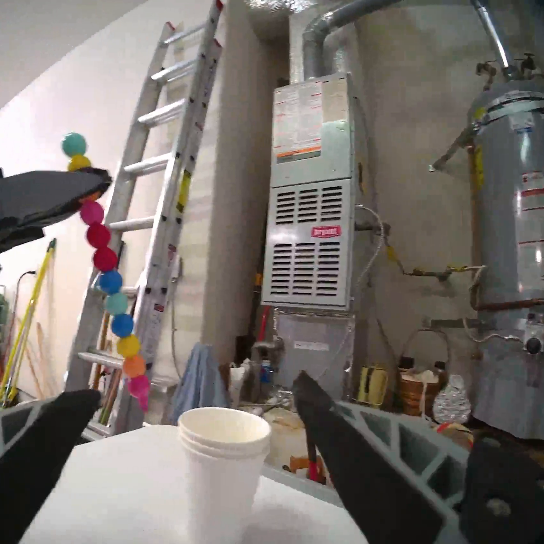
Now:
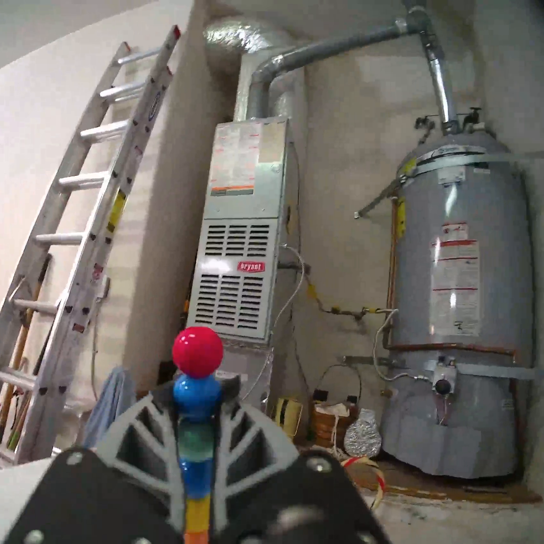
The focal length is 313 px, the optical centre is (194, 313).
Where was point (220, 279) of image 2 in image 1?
[293, 247]
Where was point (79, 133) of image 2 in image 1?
[137, 119]
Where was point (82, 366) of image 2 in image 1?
[163, 344]
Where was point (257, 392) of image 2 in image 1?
[339, 361]
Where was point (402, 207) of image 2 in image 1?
[479, 156]
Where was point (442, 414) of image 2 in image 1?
[533, 374]
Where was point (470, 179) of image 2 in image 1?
[539, 125]
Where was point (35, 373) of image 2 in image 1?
[121, 353]
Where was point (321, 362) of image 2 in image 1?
[405, 328]
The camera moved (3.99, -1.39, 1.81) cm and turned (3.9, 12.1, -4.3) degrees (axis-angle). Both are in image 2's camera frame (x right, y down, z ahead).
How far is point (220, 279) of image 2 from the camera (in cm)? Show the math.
In image 1: (293, 247)
Lens distortion: small
Without the rotation = (293, 247) rotated by (-3.9, -12.1, 4.3) degrees = (227, 276)
Disparity in x = 227 - 220 = 7 px, too small to triangulate
Depth ≈ 133.2 cm
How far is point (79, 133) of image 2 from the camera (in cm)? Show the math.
In image 1: (137, 119)
Lens distortion: too large to triangulate
Depth ≈ 151.7 cm
